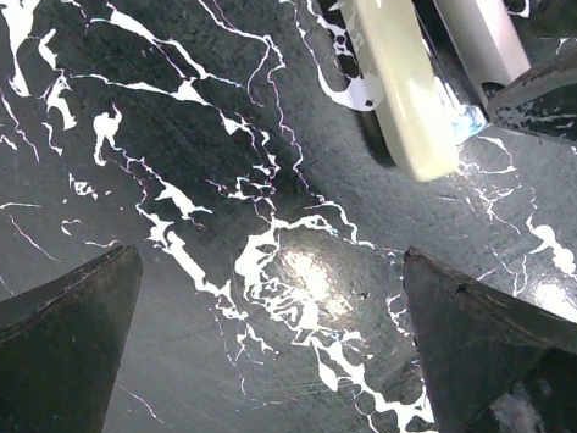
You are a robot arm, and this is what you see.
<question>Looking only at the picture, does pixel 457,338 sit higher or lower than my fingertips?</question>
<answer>Pixel 457,338 is lower in the picture.</answer>
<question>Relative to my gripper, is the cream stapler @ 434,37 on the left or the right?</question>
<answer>Right, I think.</answer>
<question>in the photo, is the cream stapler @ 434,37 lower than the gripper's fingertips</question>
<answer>No.</answer>
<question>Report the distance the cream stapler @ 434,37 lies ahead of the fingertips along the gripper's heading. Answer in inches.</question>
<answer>3.2 in along the approach axis.</answer>
